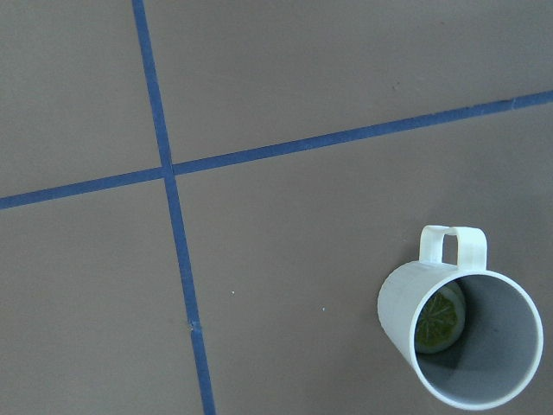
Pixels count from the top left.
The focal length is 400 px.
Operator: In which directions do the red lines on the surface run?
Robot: The lines on the surface are blue rather than red, and two of them cross each other.
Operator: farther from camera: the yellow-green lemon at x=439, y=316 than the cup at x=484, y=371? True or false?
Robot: True
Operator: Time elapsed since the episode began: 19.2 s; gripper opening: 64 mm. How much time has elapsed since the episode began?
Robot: The time elapsed since the episode began is 19.2 s.
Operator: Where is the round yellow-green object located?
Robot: Inside the white mug.
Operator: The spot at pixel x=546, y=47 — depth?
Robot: Roughly 13.8 in
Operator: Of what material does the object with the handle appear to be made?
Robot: It appears to be made of ceramic or a smooth, hard plastic.
